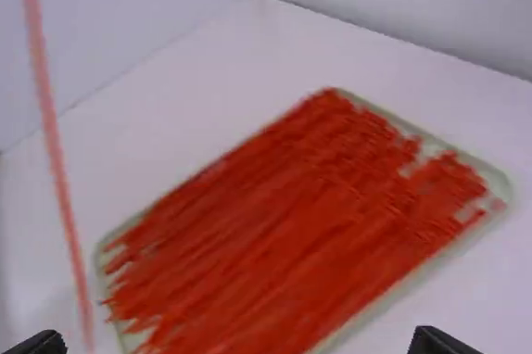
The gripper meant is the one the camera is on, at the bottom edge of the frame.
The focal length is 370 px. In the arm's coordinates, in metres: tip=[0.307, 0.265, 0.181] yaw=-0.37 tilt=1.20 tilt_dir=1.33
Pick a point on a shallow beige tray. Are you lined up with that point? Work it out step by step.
Shallow beige tray: pixel (498, 183)
Going straight down, the gripper lands: below the image
Gap right in the image ≈ 0.177 m
Gap up in the image ≈ 0.195 m
Image right, in the arm's axes = (cos(yaw), sin(yaw)) = (cos(-0.37), sin(-0.37)) = (0.932, -0.362)
Image up, in the arm's axes = (-sin(yaw), cos(yaw)) = (0.362, 0.932)
Move = gap right × image right + gap up × image up = 0.177 × (0.932, -0.362) + 0.195 × (0.362, 0.932) = (0.236, 0.118) m
New position = tip + move = (0.307, 0.265) + (0.236, 0.118) = (0.543, 0.383) m
Length of the move = √(0.236² + 0.118²) = 0.264 m
Lined up (within 0.02 m)? 0.264 ≥ 0.02, so no
